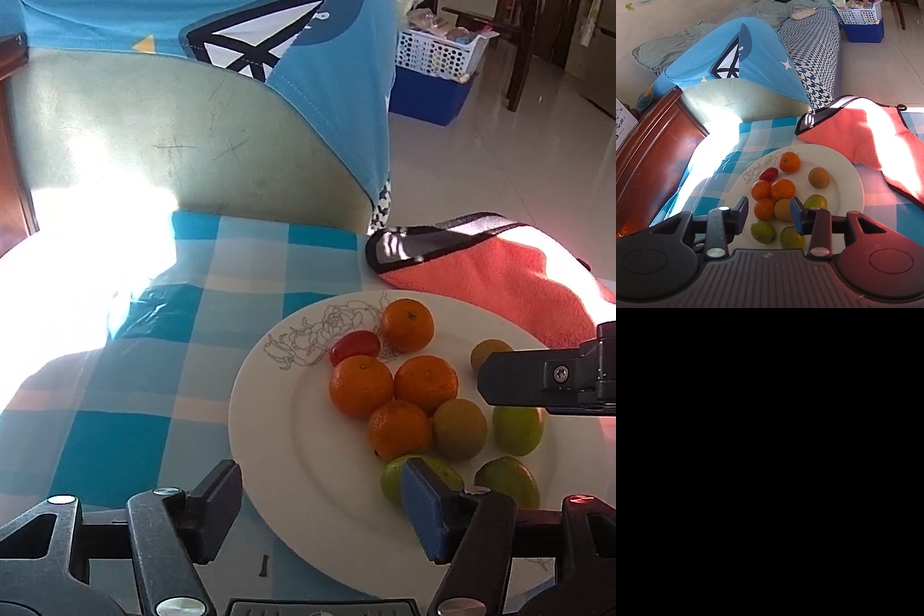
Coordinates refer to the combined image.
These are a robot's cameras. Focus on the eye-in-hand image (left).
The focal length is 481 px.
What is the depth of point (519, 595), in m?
0.181
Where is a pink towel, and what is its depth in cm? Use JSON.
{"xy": [502, 276], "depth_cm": 33.3}
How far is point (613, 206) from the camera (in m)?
1.344
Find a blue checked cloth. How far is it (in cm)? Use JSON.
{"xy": [117, 398], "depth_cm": 24.8}
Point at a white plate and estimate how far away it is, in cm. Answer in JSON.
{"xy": [284, 424], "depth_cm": 23.6}
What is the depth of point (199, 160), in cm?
35.2
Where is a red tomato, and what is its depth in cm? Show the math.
Position in the image: (355, 345)
Endpoints: (331, 351), (379, 340)
Size in the image = √((379 - 331)² + (351 - 340)²) = 49 px
Actual size ≈ 2.8 cm
Depth = focal length · actual size / size in the image = 481 · 2.8 / 49 = 27.5 cm
